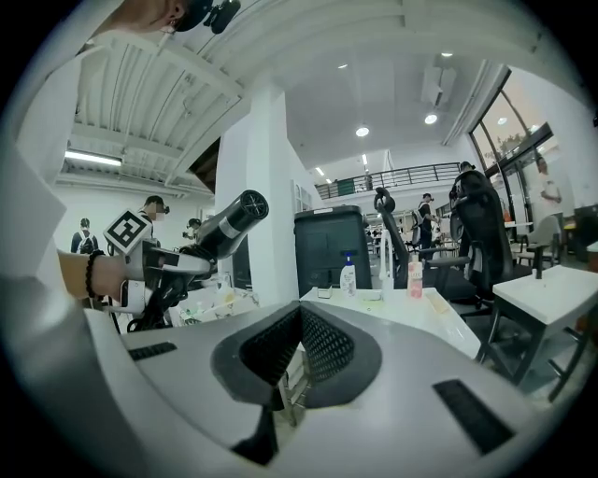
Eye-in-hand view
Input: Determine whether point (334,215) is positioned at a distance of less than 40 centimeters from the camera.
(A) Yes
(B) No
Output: (B) No
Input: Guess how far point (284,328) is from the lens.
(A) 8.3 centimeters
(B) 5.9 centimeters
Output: (A) 8.3 centimeters
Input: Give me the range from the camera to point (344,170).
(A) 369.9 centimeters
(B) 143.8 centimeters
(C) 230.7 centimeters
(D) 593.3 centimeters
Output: (D) 593.3 centimeters
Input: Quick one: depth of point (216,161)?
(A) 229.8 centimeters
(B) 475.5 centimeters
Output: (A) 229.8 centimeters
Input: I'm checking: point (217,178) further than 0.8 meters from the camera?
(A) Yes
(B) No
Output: (A) Yes
